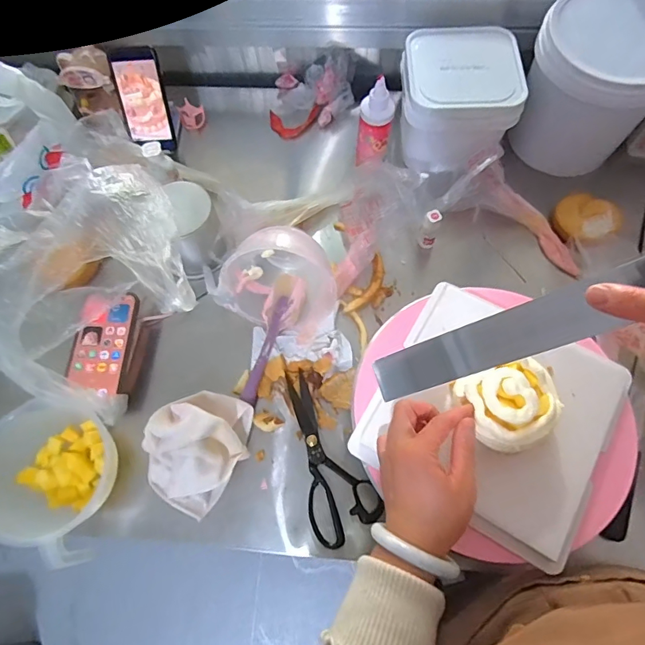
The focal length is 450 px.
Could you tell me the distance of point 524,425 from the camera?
42.8cm

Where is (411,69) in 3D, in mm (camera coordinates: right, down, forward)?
(133, -377, 678)

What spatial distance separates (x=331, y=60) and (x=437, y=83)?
8.89 inches

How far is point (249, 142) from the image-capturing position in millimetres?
917

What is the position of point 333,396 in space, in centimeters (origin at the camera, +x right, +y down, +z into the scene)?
(1.5, 10.1, 62.3)

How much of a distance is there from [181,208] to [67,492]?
0.40m

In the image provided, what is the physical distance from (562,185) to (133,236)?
722mm

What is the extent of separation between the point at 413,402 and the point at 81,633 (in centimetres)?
123.7

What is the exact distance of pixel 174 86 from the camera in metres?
0.88

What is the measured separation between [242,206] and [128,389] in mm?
309

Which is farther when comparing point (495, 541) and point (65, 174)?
point (65, 174)

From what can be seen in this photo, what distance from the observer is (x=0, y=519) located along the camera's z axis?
20.10 inches

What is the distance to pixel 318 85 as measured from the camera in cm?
80.2

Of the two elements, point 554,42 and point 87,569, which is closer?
point 554,42

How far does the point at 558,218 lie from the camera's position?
70.6 centimetres

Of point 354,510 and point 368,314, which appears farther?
point 368,314

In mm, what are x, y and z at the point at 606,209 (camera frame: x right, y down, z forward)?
(431, -172, 690)

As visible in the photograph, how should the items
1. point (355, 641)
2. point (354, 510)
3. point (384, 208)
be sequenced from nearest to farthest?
point (355, 641), point (354, 510), point (384, 208)

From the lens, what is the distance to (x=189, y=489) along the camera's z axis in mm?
547

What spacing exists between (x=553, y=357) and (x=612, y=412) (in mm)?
83

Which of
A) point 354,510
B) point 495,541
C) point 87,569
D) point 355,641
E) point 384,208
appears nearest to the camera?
point 355,641

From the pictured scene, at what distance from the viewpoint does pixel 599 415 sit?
476 mm

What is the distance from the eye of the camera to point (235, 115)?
0.89 m
